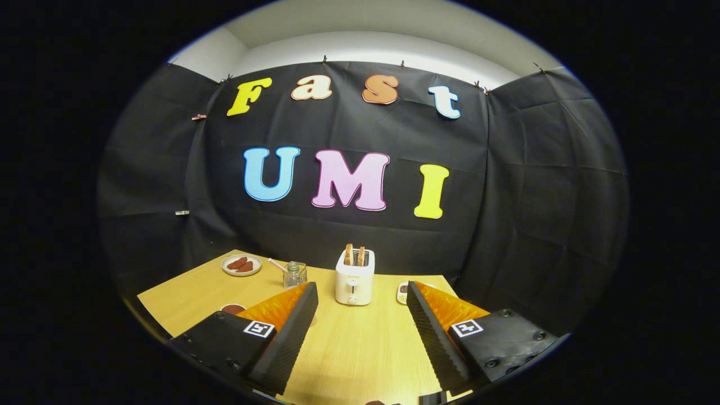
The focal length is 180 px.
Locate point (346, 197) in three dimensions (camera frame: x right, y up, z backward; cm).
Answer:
(-8.4, 6.5, -85.6)

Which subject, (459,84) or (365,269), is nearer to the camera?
(365,269)

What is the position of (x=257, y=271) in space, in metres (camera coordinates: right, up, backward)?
(-0.468, -0.308, -0.664)

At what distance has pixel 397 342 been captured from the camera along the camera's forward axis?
358 mm

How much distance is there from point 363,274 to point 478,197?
31.05 inches

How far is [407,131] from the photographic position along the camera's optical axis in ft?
2.78

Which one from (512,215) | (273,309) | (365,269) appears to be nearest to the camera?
(273,309)

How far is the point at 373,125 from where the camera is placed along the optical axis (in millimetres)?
839

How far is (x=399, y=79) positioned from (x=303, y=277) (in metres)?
1.29

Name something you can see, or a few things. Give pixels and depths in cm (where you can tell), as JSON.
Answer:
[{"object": "small white dish", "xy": [402, 295], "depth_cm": 60.1}, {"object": "table", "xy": [349, 349]}, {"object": "glass jar", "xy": [294, 274]}]

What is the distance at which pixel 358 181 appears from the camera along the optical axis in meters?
0.85

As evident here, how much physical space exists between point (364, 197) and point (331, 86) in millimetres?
763

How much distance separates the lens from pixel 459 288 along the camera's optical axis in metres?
0.94

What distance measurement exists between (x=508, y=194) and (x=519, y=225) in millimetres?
200

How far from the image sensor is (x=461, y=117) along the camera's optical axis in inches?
33.34

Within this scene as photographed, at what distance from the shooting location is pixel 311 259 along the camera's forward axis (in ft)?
2.89

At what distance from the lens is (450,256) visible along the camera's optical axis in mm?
903

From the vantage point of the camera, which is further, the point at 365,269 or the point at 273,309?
the point at 365,269
